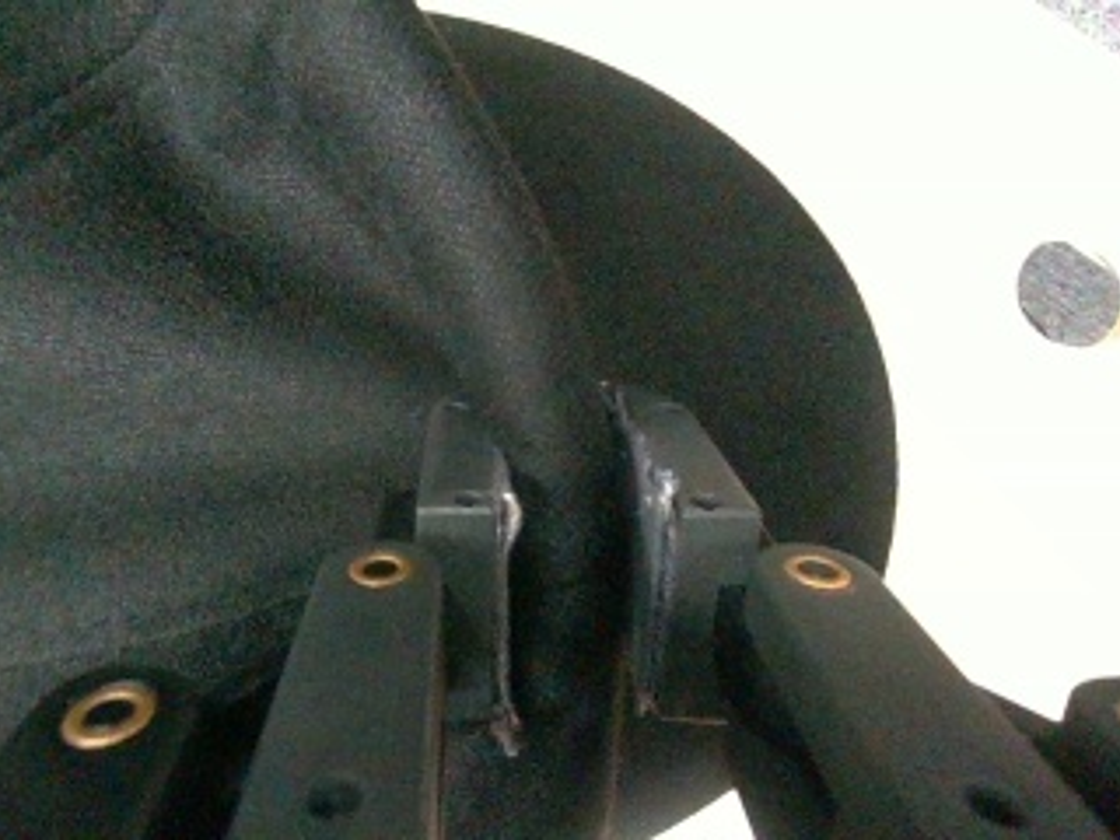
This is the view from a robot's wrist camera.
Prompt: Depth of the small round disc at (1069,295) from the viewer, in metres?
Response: From the lens, the small round disc at (1069,295) is about 0.314 m away.

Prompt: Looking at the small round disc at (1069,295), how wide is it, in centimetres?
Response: The real width of the small round disc at (1069,295) is roughly 4.5 cm.

